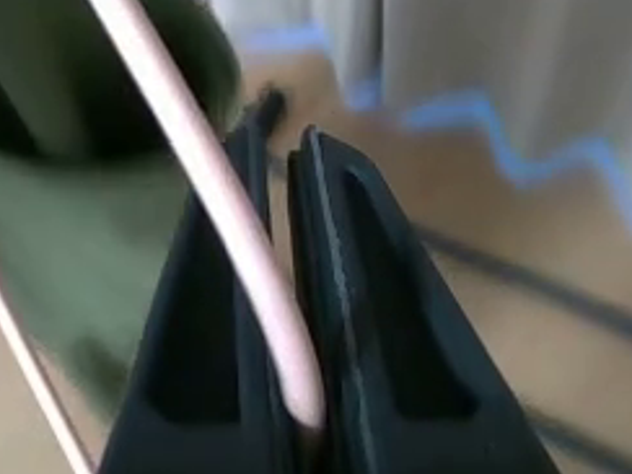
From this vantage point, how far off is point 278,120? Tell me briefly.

Roughly 1139 mm from the viewpoint.

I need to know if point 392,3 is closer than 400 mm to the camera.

no

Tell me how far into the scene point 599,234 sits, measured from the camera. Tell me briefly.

About 1052 mm.

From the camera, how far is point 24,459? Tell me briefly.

The camera is 992 mm from point 24,459.

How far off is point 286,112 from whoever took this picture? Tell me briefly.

Around 1131 mm.

